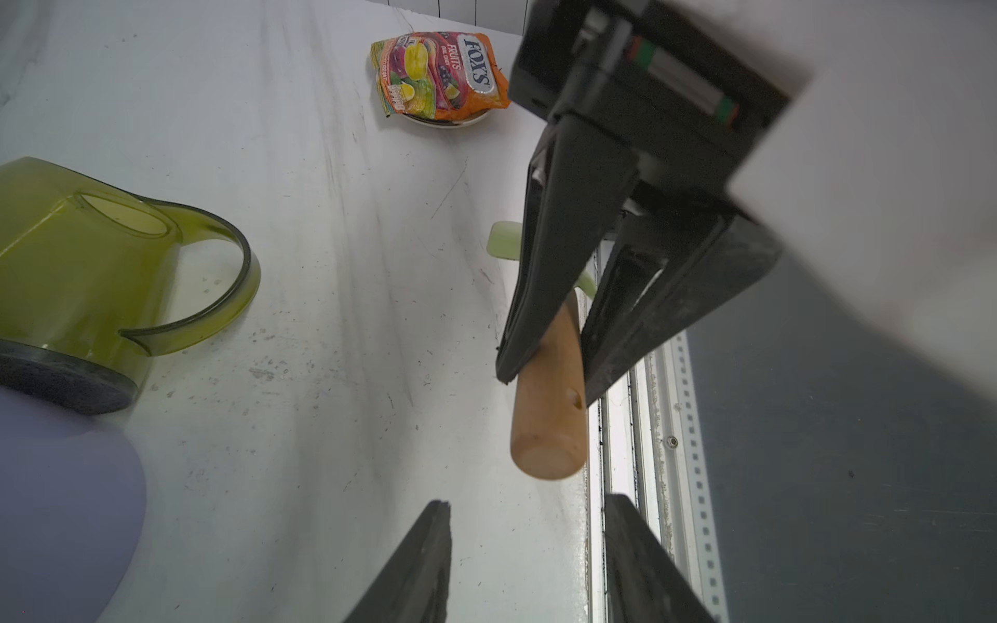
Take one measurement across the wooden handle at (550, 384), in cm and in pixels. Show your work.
Physical span ≈ 2.2 cm
Opposite edges: (517, 384), (583, 384)
Apparent span = 583 - 517 = 66 px
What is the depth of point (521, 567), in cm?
25.4
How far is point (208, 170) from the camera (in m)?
0.342
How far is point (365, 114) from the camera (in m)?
0.407
